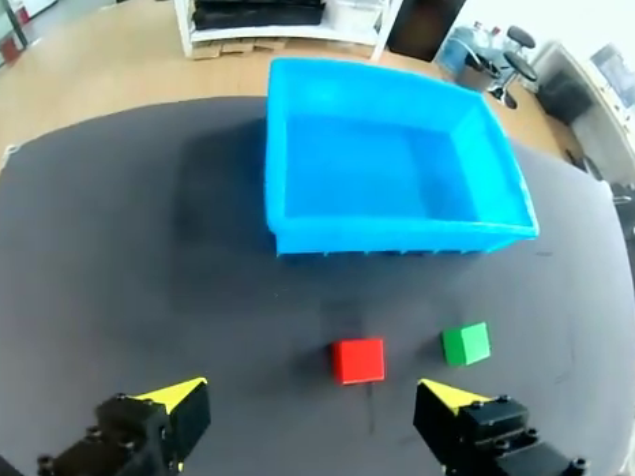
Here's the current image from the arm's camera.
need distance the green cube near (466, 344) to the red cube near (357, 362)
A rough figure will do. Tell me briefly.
About 9 centimetres.
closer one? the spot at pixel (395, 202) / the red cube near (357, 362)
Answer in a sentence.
It looks like the red cube near (357, 362) is nearer.
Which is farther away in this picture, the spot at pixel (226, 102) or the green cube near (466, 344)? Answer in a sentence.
The spot at pixel (226, 102) is the farther one.
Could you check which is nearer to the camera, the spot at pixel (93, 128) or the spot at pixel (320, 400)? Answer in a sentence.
The closer one is the spot at pixel (320, 400).
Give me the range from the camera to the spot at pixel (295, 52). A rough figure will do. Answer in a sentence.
The camera is 141 centimetres from the spot at pixel (295, 52).
